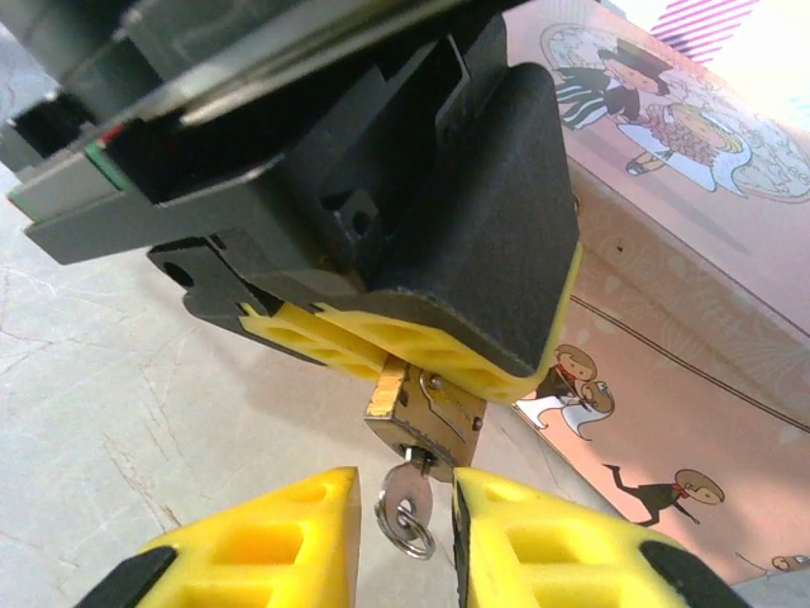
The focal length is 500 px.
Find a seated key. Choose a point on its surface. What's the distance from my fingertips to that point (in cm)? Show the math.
Where the fingertips would meet: at (407, 493), depth ≈ 9.3 cm
Seated key: at (405, 485), depth ≈ 9.9 cm
Forward = object depth − fingertip depth = 9.9 − 9.3 = 0.6 cm
Right of the fingertips ≈ 0.0 cm
Down from the fingertips ≈ 0.1 cm
Straight-line distance = √(forward² + right² + down²) = √(0.6² + 0.0² + 0.1²) = 0.6 cm
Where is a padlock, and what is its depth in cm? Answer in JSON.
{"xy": [413, 412], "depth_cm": 9.6}
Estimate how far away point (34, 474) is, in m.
0.128
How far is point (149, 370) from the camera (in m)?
0.154
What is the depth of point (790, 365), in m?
0.112
